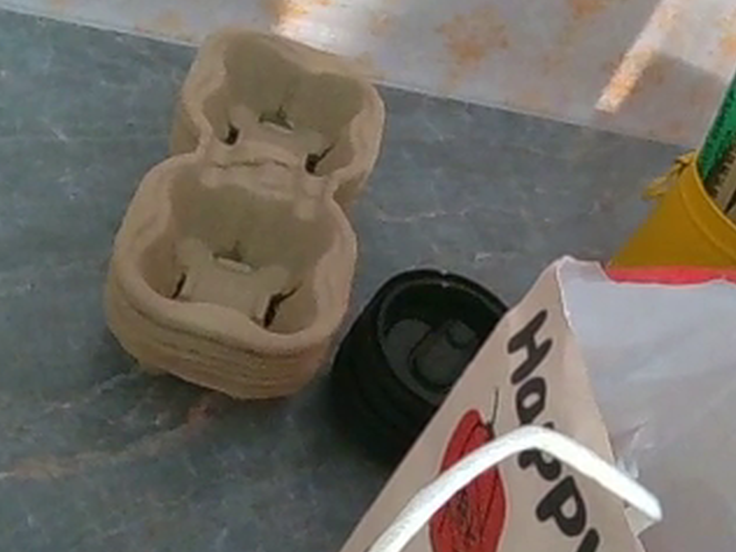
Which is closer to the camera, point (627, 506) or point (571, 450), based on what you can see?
point (571, 450)

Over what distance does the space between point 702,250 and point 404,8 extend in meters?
0.276

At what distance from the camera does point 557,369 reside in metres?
0.199

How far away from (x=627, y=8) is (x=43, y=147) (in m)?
0.427

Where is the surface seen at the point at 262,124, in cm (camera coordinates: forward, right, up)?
(53.7, -6.1, 8.8)

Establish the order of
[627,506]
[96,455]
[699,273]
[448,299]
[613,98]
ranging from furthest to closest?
[613,98] > [448,299] > [96,455] > [699,273] > [627,506]

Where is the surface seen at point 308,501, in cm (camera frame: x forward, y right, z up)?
(44.6, -2.8, -10.9)

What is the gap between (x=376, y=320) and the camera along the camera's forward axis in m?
0.438

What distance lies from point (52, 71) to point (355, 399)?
0.935 ft

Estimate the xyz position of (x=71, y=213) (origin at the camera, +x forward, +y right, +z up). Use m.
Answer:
(0.504, -0.159, 0.034)

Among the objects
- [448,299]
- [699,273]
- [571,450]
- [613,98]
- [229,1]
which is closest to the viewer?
[571,450]

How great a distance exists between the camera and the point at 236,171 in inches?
17.97

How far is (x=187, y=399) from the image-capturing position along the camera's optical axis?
459mm

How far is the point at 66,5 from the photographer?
609mm

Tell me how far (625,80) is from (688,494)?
0.486 m

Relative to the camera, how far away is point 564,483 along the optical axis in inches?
7.60

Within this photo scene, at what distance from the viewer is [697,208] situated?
1.711 ft

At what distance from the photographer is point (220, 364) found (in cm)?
40.5

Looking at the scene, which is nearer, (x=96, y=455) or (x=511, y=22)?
(x=96, y=455)

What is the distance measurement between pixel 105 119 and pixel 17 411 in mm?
200

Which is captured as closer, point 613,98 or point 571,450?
point 571,450

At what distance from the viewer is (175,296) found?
446 millimetres

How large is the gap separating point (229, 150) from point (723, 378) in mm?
277
